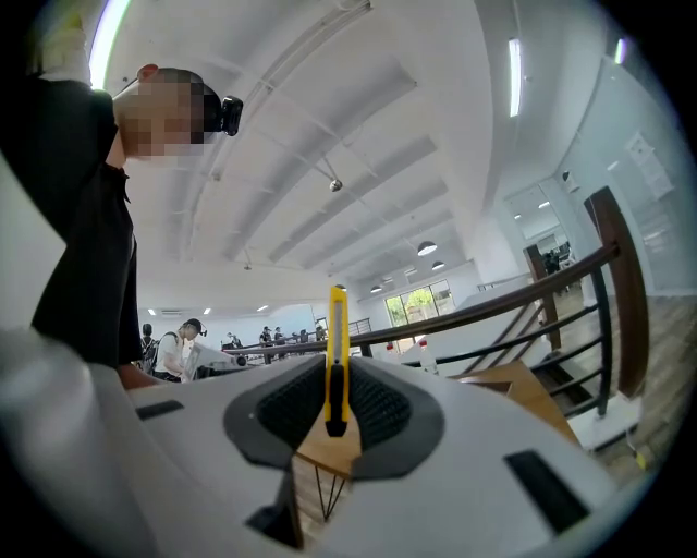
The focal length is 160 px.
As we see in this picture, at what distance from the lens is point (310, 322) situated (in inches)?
260.92

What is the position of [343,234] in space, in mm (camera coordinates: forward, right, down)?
(4991, 26, -1348)

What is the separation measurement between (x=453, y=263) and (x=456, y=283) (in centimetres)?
88.3

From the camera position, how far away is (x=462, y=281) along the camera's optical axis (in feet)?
19.57

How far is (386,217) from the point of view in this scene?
14.737ft

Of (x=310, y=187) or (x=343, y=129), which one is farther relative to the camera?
(x=310, y=187)

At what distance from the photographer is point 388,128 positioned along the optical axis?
2.05 meters

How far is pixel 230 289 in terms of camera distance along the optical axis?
412.6 centimetres

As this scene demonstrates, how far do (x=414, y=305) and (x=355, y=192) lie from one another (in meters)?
5.39

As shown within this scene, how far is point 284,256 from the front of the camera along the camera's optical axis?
4966 millimetres

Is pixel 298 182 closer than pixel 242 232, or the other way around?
pixel 298 182

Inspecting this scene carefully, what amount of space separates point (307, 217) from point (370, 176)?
1786 millimetres

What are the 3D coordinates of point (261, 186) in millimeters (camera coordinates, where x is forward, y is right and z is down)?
(2504, -1426, -1613)

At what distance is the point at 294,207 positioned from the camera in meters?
3.42

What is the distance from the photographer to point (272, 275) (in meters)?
5.18

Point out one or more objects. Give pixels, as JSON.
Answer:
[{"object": "knife", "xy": [339, 339]}]

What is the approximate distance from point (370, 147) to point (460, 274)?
609.6 cm
